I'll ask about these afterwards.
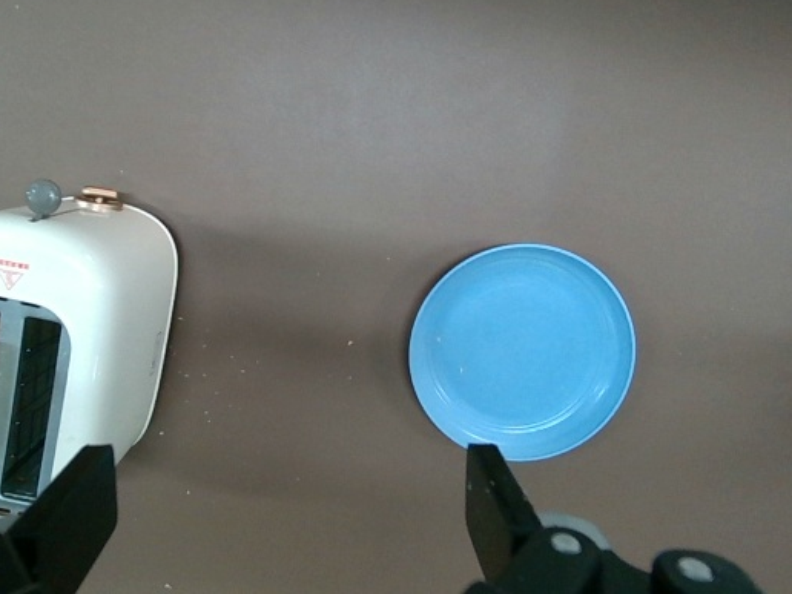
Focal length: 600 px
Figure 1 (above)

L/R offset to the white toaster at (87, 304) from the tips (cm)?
14.6 centimetres left
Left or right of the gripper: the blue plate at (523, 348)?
right
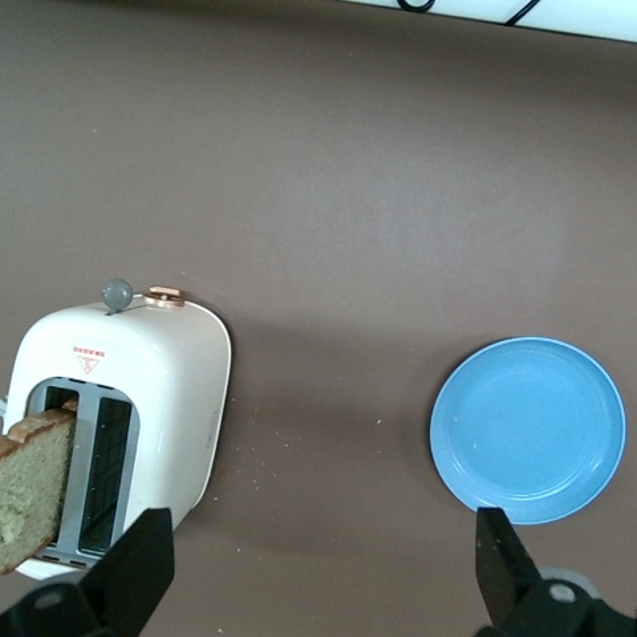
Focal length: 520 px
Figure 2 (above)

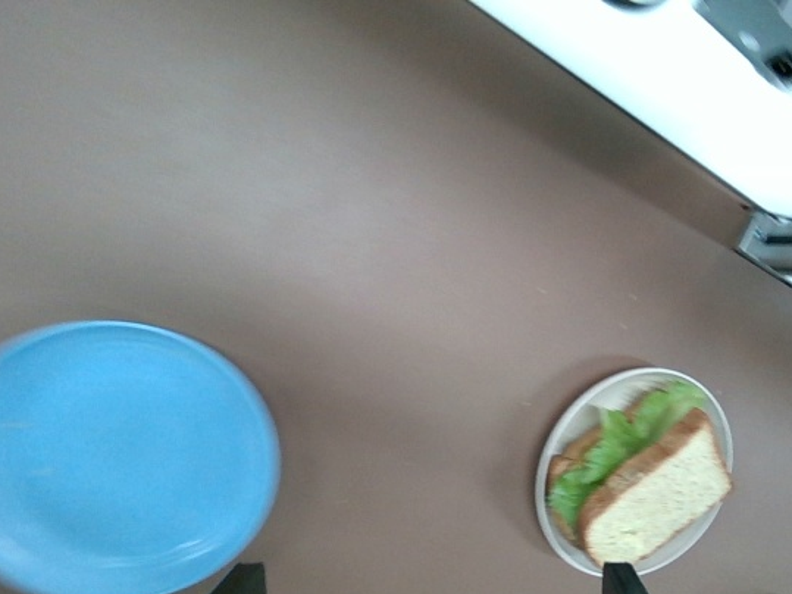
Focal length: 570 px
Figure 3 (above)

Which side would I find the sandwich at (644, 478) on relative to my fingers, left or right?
right
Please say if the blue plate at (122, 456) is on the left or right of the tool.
left
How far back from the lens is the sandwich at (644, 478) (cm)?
46.0 centimetres
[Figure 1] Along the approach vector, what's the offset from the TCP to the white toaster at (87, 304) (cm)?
21.6 centimetres
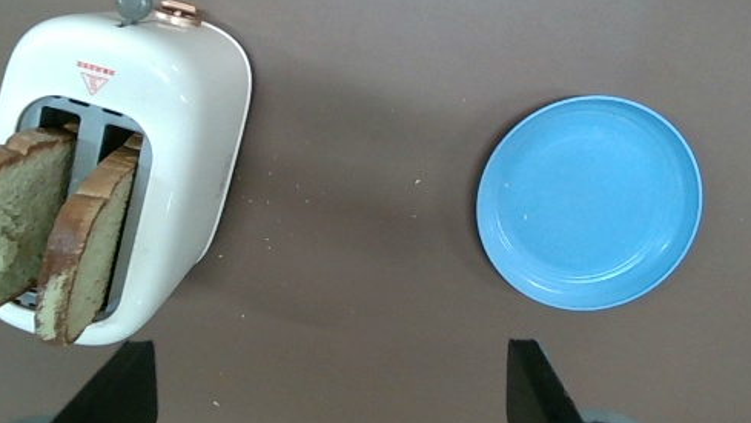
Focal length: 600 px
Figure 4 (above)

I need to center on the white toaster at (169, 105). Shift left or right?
left
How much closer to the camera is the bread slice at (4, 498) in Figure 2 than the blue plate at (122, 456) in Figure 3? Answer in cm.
5.7 centimetres
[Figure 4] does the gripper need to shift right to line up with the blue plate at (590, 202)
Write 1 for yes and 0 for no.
1
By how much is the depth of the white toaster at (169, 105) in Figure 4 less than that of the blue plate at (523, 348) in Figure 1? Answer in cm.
16.8 centimetres
